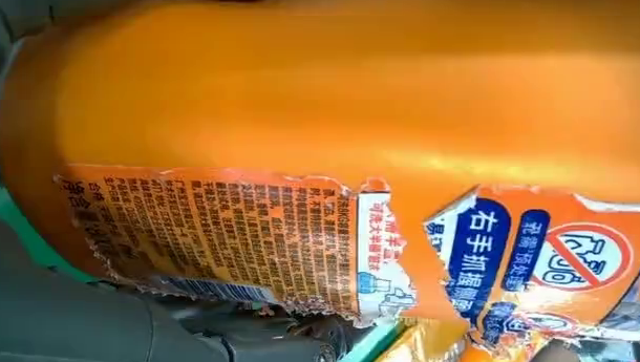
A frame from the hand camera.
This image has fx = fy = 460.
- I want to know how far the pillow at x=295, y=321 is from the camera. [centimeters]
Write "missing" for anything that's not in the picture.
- missing
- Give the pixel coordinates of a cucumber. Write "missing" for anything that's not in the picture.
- missing
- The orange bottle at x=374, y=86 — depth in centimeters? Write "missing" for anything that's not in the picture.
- 8.5 cm.
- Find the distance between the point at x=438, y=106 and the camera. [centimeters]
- 8.3 cm.
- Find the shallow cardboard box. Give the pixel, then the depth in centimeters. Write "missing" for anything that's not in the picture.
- missing
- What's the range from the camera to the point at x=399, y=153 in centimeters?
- 8.4 cm.
